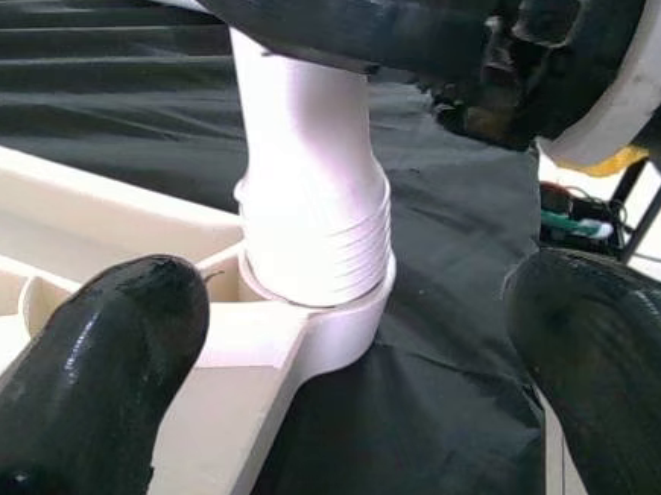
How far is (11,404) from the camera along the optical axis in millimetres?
60

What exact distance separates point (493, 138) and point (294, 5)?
0.177 feet

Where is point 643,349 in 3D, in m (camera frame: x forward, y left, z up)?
(0.070, -0.035, -0.012)

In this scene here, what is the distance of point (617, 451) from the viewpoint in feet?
0.235

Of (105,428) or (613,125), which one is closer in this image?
(105,428)

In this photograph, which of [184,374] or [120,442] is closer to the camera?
[120,442]

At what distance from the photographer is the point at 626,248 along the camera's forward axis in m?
0.836

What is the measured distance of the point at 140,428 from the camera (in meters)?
0.070

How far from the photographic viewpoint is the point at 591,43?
0.108 m

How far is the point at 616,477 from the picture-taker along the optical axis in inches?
2.83

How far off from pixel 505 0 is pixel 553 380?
0.197 ft

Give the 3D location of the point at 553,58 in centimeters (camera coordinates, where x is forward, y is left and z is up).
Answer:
(10.8, -3.9, 3.3)

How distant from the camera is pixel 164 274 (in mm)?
90

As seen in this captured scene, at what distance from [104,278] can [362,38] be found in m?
0.051

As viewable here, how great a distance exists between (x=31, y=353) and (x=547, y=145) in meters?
0.107

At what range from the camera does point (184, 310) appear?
9.0cm

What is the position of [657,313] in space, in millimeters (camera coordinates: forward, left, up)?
(72, -37, -8)

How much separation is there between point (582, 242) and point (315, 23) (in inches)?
32.78

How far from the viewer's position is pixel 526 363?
0.097m

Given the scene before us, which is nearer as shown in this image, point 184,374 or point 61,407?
point 61,407
